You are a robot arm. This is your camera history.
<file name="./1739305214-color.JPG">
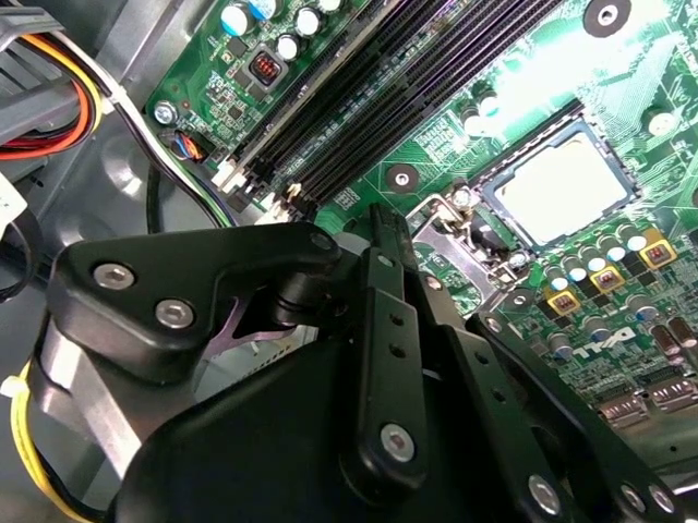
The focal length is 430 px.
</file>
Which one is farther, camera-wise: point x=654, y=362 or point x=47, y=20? point x=654, y=362
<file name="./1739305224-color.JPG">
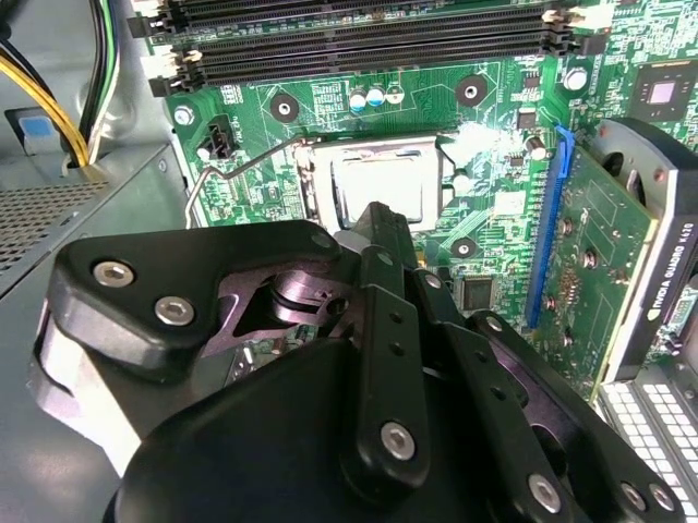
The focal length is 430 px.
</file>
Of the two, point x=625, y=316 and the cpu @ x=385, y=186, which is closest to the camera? point x=625, y=316
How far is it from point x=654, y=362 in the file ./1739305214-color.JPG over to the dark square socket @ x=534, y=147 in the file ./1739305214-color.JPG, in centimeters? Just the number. 13.0
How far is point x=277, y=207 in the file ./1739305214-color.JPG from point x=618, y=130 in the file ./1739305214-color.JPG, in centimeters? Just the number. 11.6
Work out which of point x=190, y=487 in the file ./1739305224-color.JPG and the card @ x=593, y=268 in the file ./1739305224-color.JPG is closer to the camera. point x=190, y=487 in the file ./1739305224-color.JPG
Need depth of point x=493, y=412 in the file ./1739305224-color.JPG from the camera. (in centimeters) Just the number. 7.7
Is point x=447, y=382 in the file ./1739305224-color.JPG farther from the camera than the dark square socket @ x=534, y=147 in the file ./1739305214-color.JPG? No.
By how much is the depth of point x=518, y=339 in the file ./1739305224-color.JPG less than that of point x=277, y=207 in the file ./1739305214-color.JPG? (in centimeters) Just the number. 3.5
